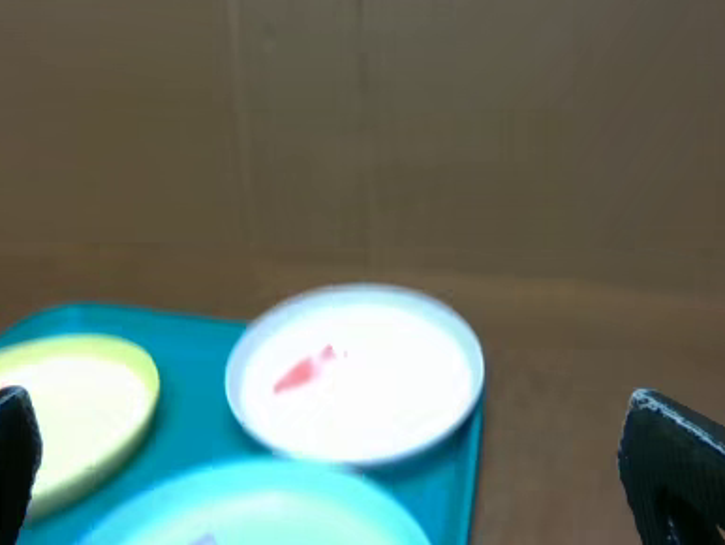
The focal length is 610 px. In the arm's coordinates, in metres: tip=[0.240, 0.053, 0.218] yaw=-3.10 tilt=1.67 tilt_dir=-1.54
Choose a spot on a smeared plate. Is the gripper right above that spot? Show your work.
Smeared plate: pixel (246, 500)
Where the gripper would land: below the picture
Error right in the picture: about -0.057 m
Error up in the picture: about 0.194 m
Picture right, in the arm's axes = (cos(yaw), sin(yaw)) = (cos(-3.10), sin(-3.10)) = (-0.999, -0.042)
Picture up, in the arm's axes = (-sin(yaw), cos(yaw)) = (0.042, -0.999)
Move = error right * picture right + error up * picture up = -0.057 * (-0.999, -0.042) + 0.194 * (0.042, -0.999) = (0.065, -0.191) m
Target = tip + move = (0.240, 0.053) + (0.065, -0.191) = (0.305, -0.138) m
Distance to move = sqrt(0.065^2 + (-0.191)^2) = 0.202 m
Lined up (within 0.02 m)? 0.202 >= 0.02, so no
